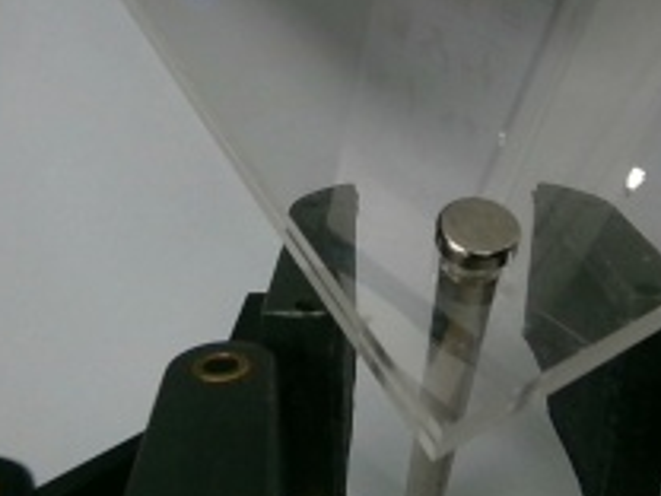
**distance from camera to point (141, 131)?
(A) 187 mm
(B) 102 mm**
A

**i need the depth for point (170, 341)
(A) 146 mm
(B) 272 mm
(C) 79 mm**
A

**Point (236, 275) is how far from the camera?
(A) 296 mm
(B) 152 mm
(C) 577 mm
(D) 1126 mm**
B

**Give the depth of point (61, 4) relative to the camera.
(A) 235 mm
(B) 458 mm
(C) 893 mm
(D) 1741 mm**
A

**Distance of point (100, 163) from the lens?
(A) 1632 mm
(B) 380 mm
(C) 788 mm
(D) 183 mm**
D

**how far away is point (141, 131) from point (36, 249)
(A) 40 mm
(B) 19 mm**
A

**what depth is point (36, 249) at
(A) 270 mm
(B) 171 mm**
B

